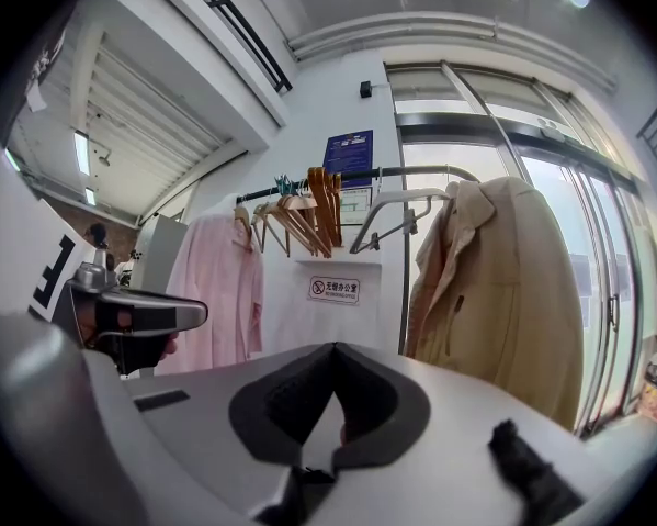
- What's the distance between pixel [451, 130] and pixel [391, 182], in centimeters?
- 103.5 centimeters
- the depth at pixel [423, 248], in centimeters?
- 42.4 centimeters
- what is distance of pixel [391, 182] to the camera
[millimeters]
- 749 millimeters
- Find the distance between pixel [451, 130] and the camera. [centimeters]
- 96.3 centimeters
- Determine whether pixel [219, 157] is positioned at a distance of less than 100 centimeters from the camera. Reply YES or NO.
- NO
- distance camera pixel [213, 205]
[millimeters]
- 1464 millimeters
